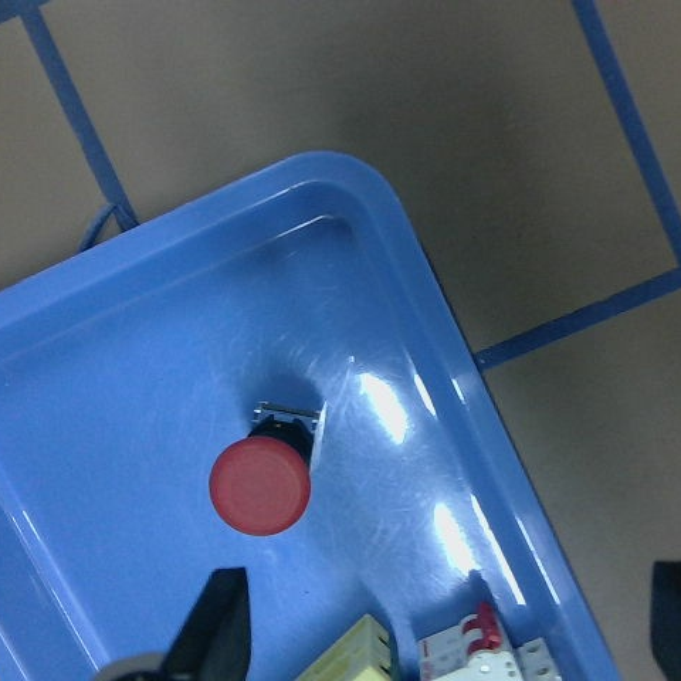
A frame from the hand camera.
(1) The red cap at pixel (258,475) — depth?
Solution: It's roughly 9.3 inches from the lens.
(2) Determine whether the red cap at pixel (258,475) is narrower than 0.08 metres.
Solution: yes
